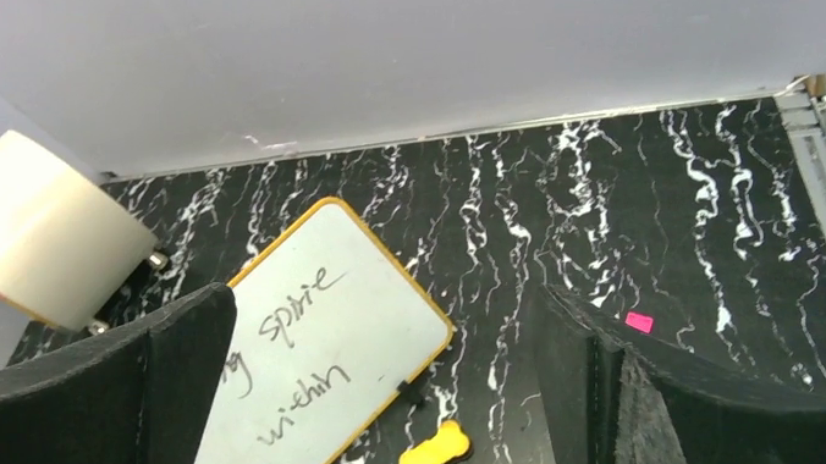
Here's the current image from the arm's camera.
[request] In the image, to move the small yellow eraser @ [428, 457] to the whiteboard @ [341, 332], is the direction down or up?
[reply] Up
[request] Hey, can you tell whether the small yellow eraser @ [428, 457] is left or right of the gripper in this picture?
[reply] Right
[request] Would the fingertips end up short of the whiteboard @ [341, 332] if the gripper moved forward exactly 300 mm? Write 1 for yes and 0 for no.
[reply] 0
[request] If the gripper moves 34 mm straight forward, do its fingertips overshoot the position level with the small yellow eraser @ [428, 457]? Write 1 for yes and 0 for no.
[reply] 0
[request] Is moving the gripper left a move away from the whiteboard @ [341, 332]? Write 1 for yes and 0 for no.
[reply] 0
